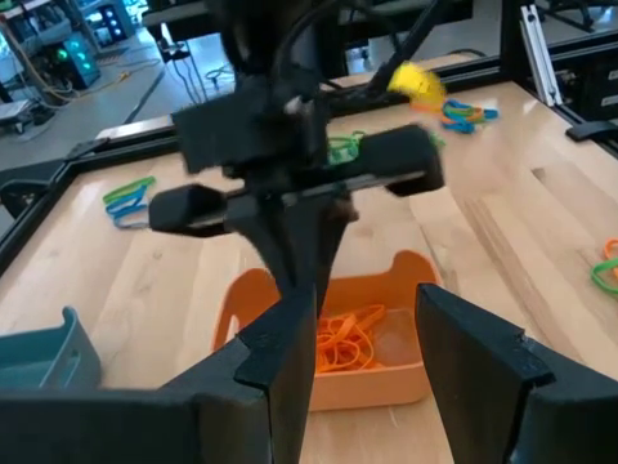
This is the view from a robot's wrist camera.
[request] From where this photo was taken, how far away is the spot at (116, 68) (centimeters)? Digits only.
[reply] 458.1
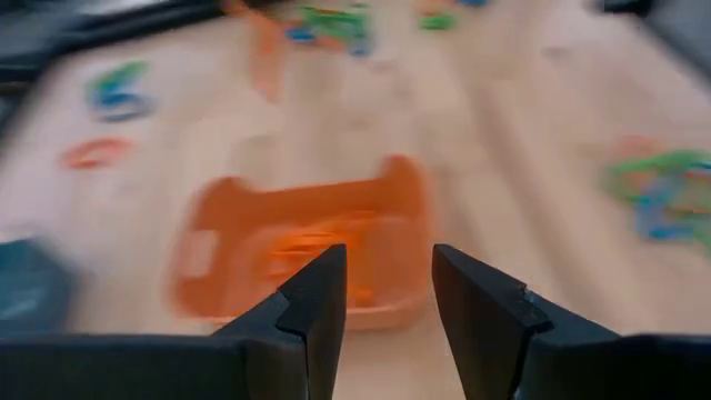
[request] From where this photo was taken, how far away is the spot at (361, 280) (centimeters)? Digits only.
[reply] 24.2
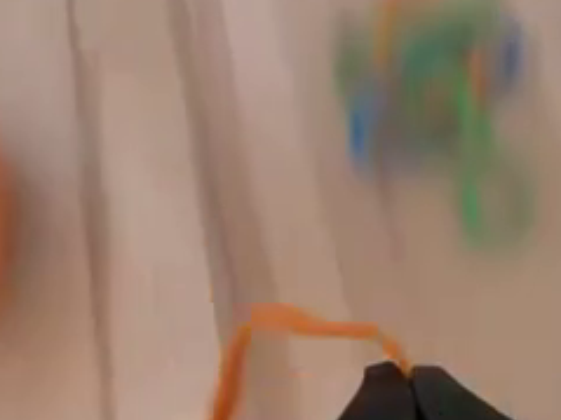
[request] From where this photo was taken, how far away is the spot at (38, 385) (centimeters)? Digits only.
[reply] 27.9
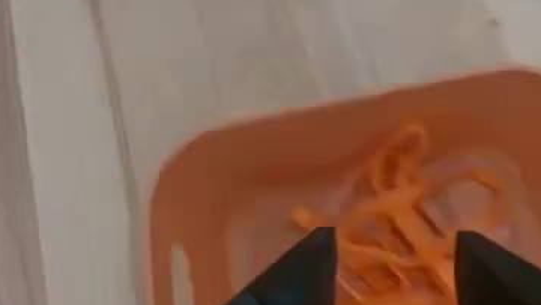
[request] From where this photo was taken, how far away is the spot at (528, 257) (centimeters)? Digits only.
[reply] 18.4
